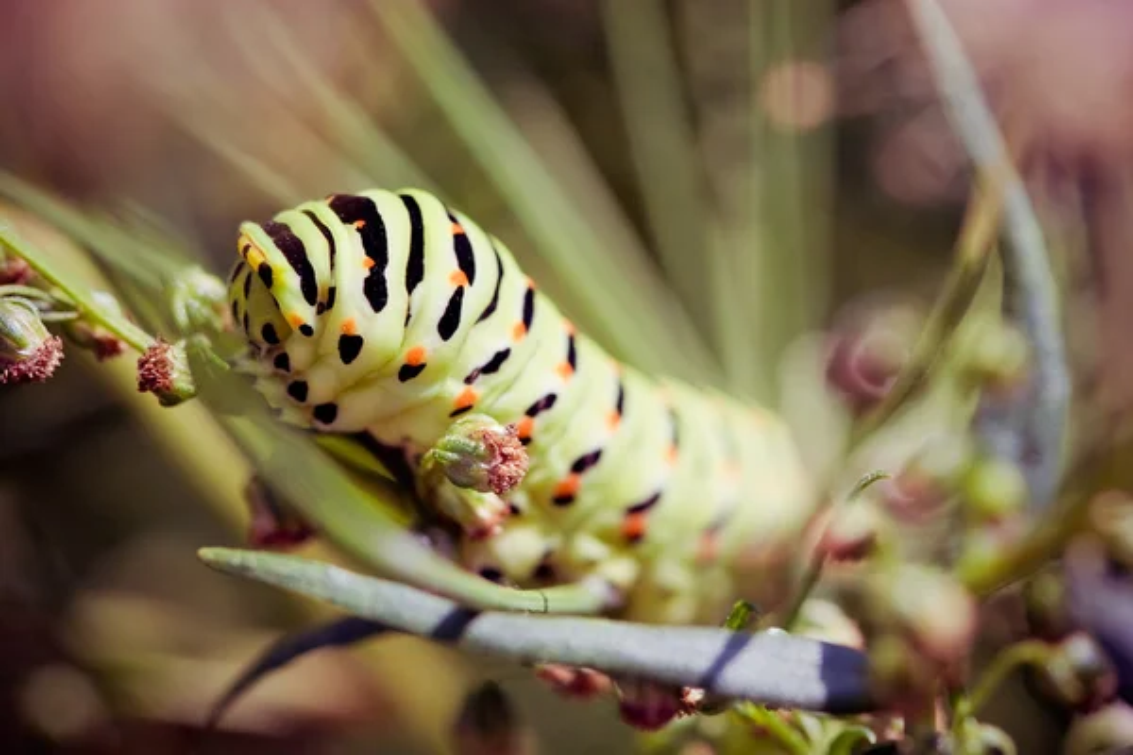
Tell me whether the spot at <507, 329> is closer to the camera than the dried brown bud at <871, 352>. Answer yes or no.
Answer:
yes
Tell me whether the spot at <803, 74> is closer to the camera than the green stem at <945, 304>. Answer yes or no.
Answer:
no
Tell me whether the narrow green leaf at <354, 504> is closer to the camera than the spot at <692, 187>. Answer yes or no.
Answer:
yes
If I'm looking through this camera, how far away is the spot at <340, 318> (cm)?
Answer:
7.1cm
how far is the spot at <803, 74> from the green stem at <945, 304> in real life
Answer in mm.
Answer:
39mm
